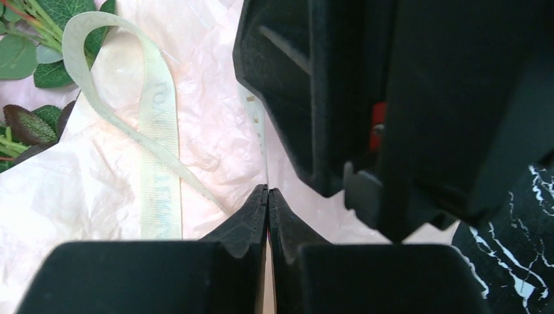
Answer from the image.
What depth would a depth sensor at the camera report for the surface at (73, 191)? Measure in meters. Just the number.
0.165

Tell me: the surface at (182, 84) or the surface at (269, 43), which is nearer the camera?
surface at (269, 43)

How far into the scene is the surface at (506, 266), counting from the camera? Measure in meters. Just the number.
0.237

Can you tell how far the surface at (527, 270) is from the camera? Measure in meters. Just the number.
0.238

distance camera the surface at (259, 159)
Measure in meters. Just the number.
0.182

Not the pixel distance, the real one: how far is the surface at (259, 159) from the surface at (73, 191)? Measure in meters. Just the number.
0.112

